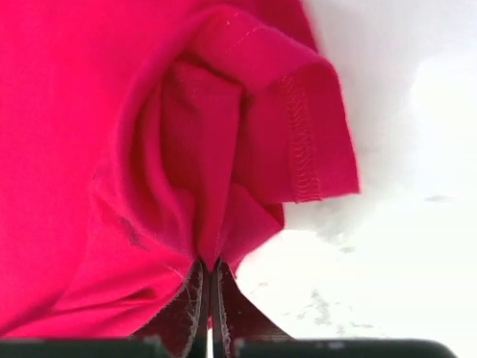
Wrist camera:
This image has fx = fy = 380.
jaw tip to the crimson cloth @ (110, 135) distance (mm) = 73
